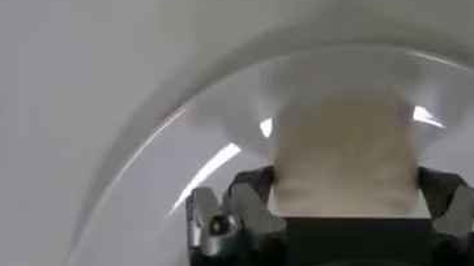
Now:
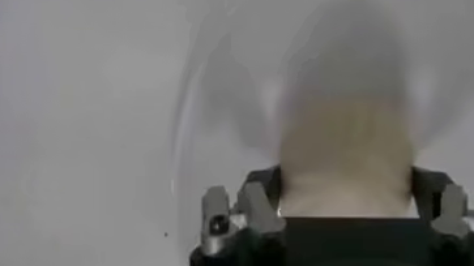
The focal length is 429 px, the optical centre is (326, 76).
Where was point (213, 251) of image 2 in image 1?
on the gripper
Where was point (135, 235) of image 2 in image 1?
out of view
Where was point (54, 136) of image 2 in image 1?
out of view
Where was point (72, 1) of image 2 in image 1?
out of view
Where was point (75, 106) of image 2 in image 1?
out of view
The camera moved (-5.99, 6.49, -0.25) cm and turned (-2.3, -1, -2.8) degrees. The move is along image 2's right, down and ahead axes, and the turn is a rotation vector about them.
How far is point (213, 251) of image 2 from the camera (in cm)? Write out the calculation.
Same point in image 1: it moves with the camera, so can't triangulate
Estimated depth ≈ 14.1 cm
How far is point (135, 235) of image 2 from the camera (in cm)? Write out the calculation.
Same point in image 1: out of view, so can't triangulate
Estimated depth ≈ 24.1 cm
